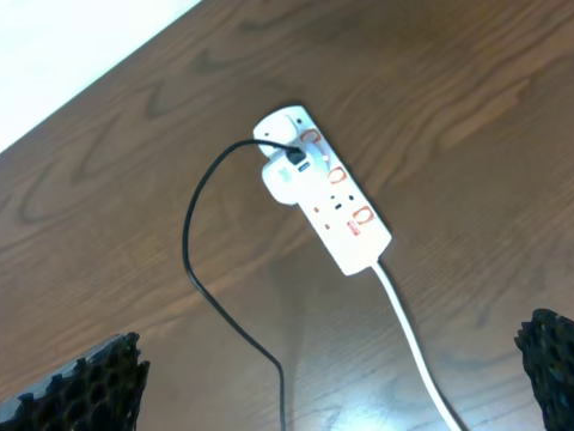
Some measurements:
Q1. Robot, how far forward along the gripper's pointing direction is the socket from your fingertips? A rough figure will do.
A1. about 321mm

